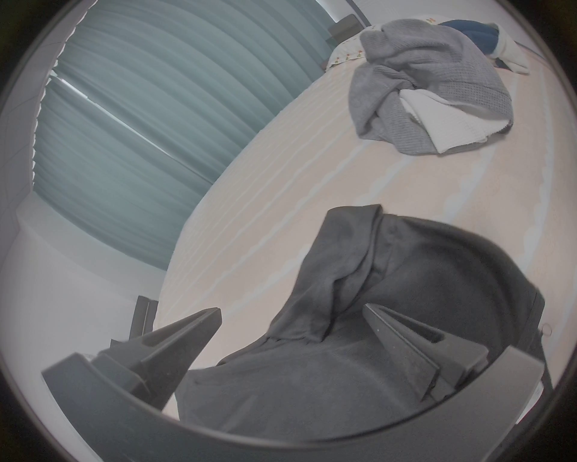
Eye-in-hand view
Operator: I want the one farther from the camera, the surface at x=208, y=117 or the surface at x=242, y=358.
A. the surface at x=208, y=117 B. the surface at x=242, y=358
Robot: A
Operator: Estimate how far from the lens the surface at x=237, y=209 is.
A. 29 inches B. 16 inches
Robot: B
Operator: State how much farther from the camera the surface at x=227, y=148 is than the surface at x=222, y=211.
A. 18 inches B. 26 inches C. 12 inches D. 8 inches
Robot: B
Operator: How much distance separates the camera from the surface at x=346, y=118?
A. 7 inches B. 20 inches C. 10 inches D. 14 inches
Robot: C
Operator: Along the viewing direction, how far away is the surface at x=263, y=100?
A. 12 inches B. 7 inches C. 38 inches D. 21 inches
Robot: C
Operator: What distance separates the surface at x=346, y=118 from the surface at x=222, y=211?
A. 30 inches B. 17 inches
Robot: B
